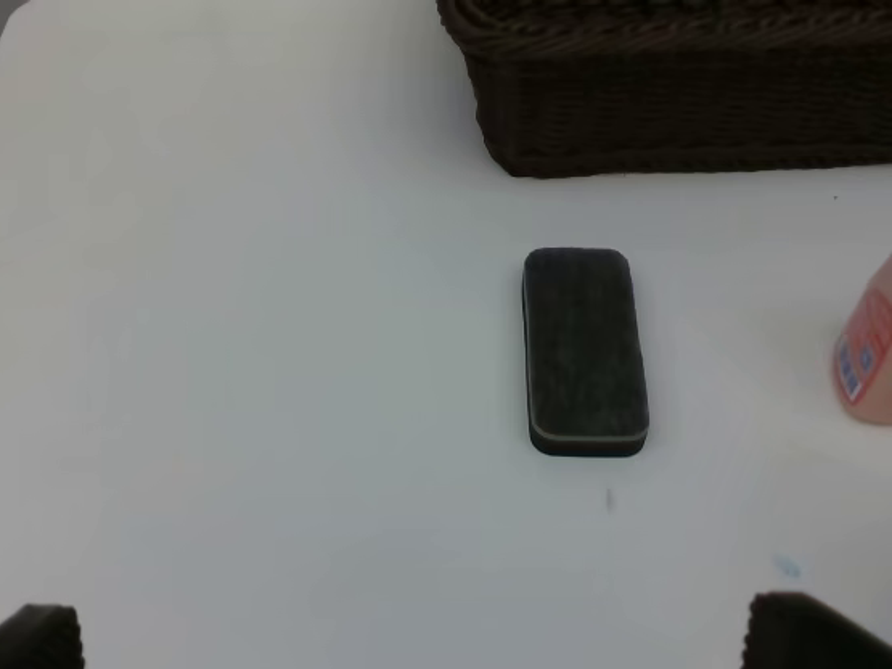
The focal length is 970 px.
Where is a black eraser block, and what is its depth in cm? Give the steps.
Position in the image: (585, 352)
Edge pixels: (526, 355), (640, 349)
Size in the image = √((640 − 526)² + (355 − 349)²) = 114 px
Actual size ≈ 5.1 cm
Depth = focal length × actual size ÷ size in the image = 970 × 5.1 ÷ 114 = 43.4 cm
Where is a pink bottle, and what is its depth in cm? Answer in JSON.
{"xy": [868, 344], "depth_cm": 40.8}
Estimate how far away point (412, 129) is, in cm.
54.8
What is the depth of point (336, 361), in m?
0.458
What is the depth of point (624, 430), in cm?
41.2
